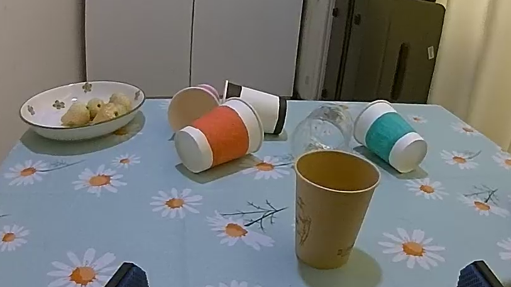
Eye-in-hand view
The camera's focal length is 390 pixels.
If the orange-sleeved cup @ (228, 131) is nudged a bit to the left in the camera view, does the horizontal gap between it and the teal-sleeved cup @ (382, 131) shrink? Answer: no
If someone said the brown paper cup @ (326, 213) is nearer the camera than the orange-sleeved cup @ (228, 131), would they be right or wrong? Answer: right
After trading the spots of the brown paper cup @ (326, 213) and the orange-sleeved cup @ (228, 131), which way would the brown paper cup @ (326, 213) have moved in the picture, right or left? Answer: left
